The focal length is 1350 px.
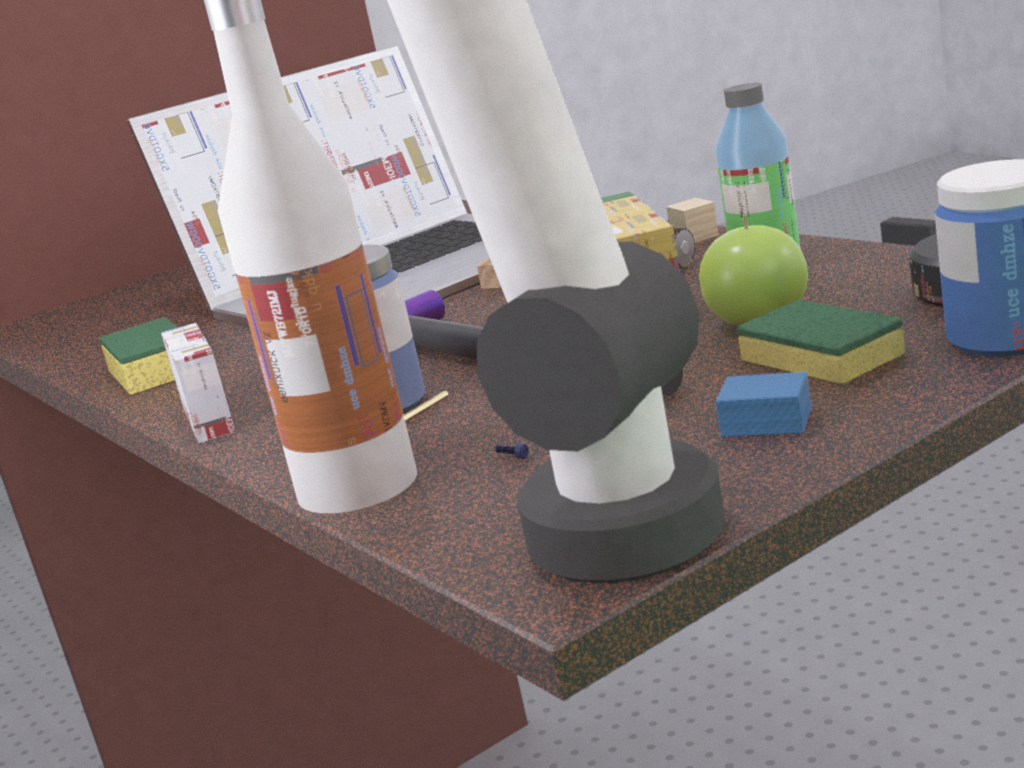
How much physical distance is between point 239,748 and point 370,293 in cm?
109.0

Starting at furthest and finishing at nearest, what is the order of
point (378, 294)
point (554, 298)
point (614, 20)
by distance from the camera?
1. point (614, 20)
2. point (378, 294)
3. point (554, 298)

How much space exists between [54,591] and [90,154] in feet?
1.63

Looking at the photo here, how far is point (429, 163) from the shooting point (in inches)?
57.28

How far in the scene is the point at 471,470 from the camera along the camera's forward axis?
82.8 cm

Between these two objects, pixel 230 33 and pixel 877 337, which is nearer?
pixel 230 33

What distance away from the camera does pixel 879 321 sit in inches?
33.81

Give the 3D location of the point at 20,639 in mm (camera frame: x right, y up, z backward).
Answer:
(-945, -491, -2592)

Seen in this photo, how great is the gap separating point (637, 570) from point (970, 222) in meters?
0.32

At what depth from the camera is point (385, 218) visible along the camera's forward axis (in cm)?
141.4

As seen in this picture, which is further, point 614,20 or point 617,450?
point 614,20

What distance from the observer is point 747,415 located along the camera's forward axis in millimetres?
789

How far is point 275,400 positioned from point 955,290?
420 mm

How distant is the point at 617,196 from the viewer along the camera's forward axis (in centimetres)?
125.7

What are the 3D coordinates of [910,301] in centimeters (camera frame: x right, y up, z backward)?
(28.3, 5.9, -95.9)

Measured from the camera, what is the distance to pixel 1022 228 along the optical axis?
31.31 inches

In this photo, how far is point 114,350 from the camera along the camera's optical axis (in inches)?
44.52
